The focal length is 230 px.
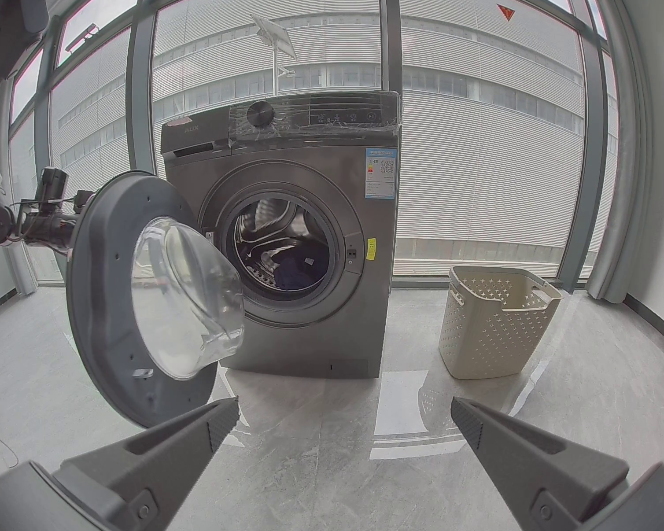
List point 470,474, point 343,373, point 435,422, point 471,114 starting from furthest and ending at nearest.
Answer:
point 471,114, point 343,373, point 435,422, point 470,474

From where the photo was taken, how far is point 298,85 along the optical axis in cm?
103.8

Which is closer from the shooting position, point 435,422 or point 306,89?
point 435,422

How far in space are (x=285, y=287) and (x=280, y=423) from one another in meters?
0.41

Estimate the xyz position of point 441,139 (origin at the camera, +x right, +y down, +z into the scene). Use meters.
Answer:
(0.566, -0.672, 1.053)

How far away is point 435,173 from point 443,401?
1084 mm

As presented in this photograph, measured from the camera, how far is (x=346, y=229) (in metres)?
0.54

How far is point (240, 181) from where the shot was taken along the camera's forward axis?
0.51m

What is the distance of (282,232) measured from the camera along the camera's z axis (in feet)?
1.90

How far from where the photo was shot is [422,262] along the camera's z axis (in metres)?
1.35

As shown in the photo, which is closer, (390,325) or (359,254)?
(359,254)

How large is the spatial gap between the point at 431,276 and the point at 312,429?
1147 mm

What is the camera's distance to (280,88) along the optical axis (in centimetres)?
104.5

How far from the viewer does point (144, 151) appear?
1.11m

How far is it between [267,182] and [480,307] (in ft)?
2.14

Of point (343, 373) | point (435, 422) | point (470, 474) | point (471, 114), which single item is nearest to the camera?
point (470, 474)

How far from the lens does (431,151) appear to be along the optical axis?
1084 mm

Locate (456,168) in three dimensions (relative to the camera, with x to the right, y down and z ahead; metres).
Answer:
(0.667, -0.539, 1.105)

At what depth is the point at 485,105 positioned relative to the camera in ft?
3.12

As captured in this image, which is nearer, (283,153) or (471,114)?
(283,153)

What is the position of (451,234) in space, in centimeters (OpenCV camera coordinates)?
(70.1, -19.0, 125.9)

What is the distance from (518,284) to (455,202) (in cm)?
60.8

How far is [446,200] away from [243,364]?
1.27m
